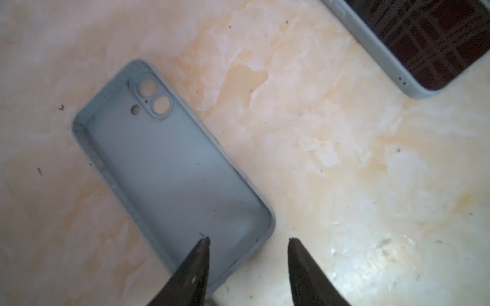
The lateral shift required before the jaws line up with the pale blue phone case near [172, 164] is 5 cm to the left.
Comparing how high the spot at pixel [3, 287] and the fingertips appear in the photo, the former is lower.
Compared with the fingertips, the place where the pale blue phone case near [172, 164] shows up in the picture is higher.
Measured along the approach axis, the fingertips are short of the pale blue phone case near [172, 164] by 5 cm.
